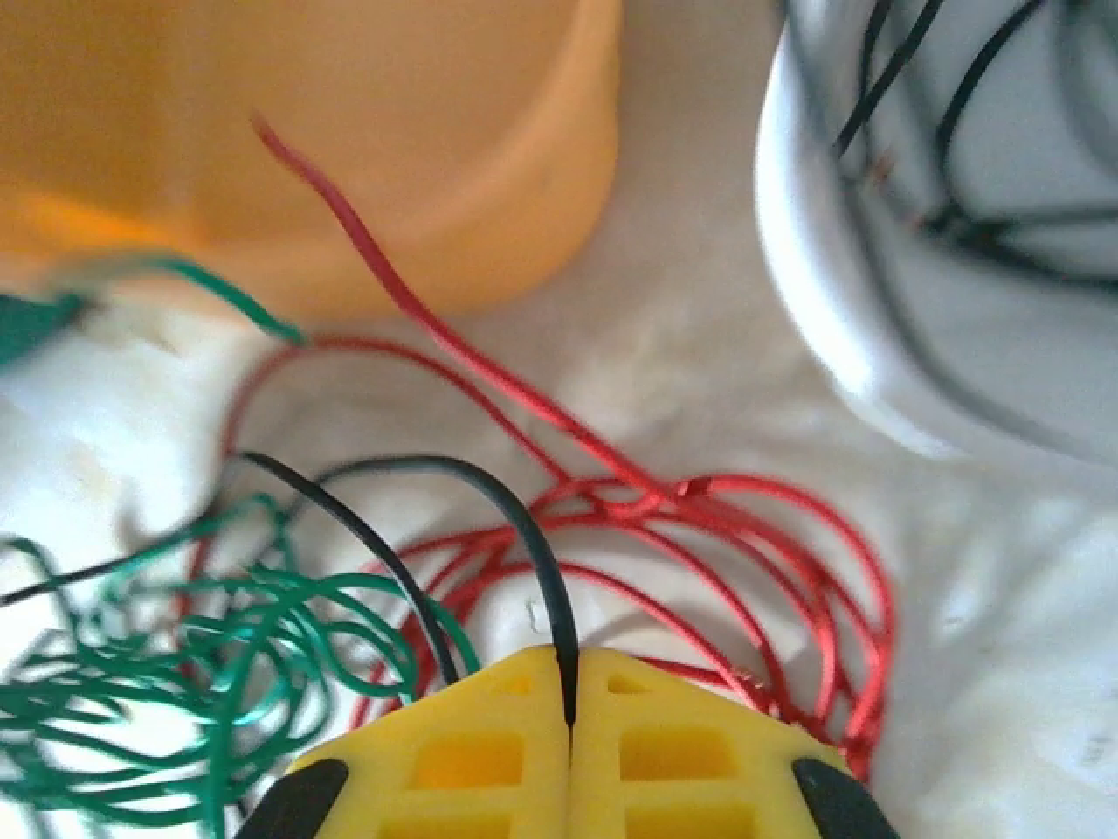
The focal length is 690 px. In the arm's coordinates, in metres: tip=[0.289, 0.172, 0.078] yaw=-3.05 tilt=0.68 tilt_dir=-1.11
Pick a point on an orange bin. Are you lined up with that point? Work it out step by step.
Orange bin: pixel (460, 117)
Where the gripper would land if lowered straight down: (643, 630)
Offset right in the image ≈ -0.046 m
Offset up in the image ≈ 0.135 m
Image right, in the arm's axes = (cos(yaw), sin(yaw)) = (cos(-3.05), sin(-3.05)) = (-0.996, -0.091)
Image up, in the arm's axes = (-sin(yaw), cos(yaw)) = (0.091, -0.996)
Move = offset right × image right + offset up × image up = -0.046 × (-0.996, -0.091) + 0.135 × (0.091, -0.996) = (0.058, -0.130) m
New position = tip + move = (0.289, 0.172) + (0.058, -0.130) = (0.347, 0.042) m
Length of the move = √(0.058² + (-0.130)²) = 0.142 m
Lined up (within 0.02 m)? 0.142 ≥ 0.02, so no
